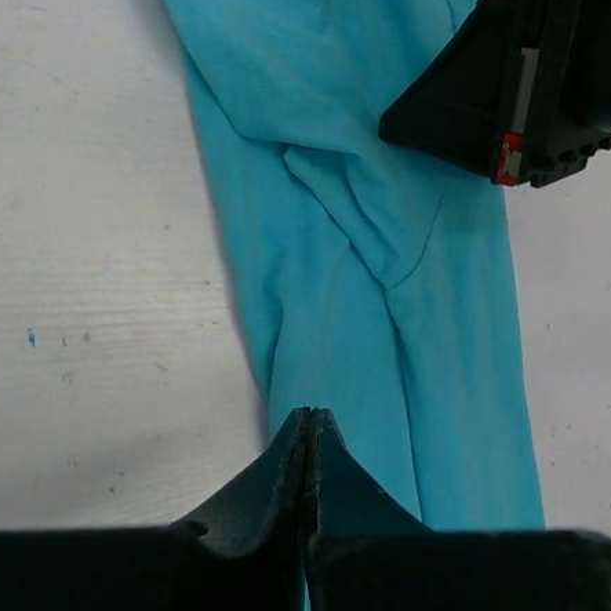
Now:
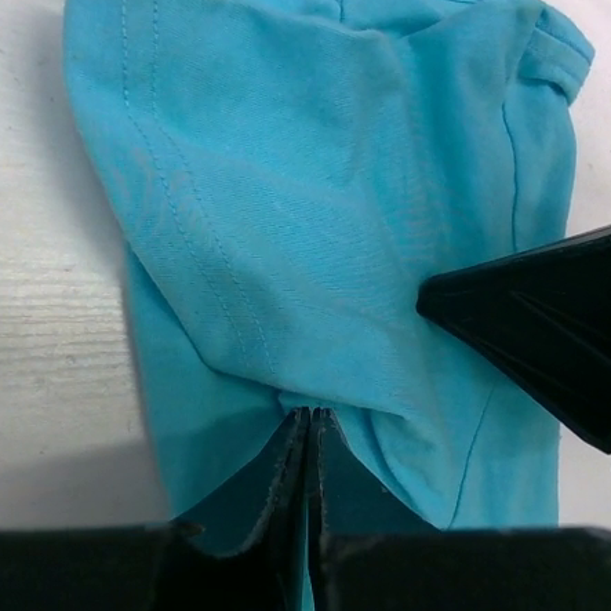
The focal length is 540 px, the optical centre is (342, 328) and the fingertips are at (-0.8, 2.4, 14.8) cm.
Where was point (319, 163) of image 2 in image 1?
[299, 12]
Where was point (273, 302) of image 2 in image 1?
[272, 85]
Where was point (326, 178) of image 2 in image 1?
[306, 26]
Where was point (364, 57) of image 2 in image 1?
out of view
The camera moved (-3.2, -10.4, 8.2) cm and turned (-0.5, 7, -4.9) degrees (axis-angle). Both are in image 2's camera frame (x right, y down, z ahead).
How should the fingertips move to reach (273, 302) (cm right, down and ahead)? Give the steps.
Match in image 1: (272, 85)
Lens distortion: small
With the camera's turn undone = (272, 85) rotated by (0.5, -7, 4.9) degrees = (225, 66)
Shift in y = 66 - 302 = -236 px
Pixels from centre = 66 - 328 = -262 px
Depth = (focal length · move down - pixels from centre · move ahead) / shift = (540 · (-10.4) - (-262) · 8.2) / (-236) = (-5616 - (-2148.4)) / (-236) = -3467.6 / (-236) = 14.7 cm
Right of the camera = (x - centre x) · depth / focal length = (273 - 342) · 14.7 / 540 = -1.9 cm
Down from the camera = (y - centre y) · depth / focal length = (302 - 328) · 14.7 / 540 = -0.7 cm
Offset = (right, down, depth) - fingertips = (-1.9, -0.7, 14.7) - (-0.8, 2.4, 14.8) = (-1.1, -3.1, -0.1) cm
Is that point where the fingertips would close? no
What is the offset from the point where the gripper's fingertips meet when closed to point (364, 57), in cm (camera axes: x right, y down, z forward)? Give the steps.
Match in image 1: out of view, so can't triangulate
Depth by eye ≈ 15.9 cm
Right of the camera = (x - centre x) · depth / focal length = (364 - 342) · 15.9 / 540 = 0.6 cm
Down from the camera = (y - centre y) · depth / focal length = (57 - 328) · 15.9 / 540 = -8.0 cm
Offset = (right, down, depth) - fingertips = (0.6, -8.0, 15.9) - (-0.8, 2.4, 14.8) = (1.4, -10.4, 1.1) cm
Is that point where the fingertips would close? no
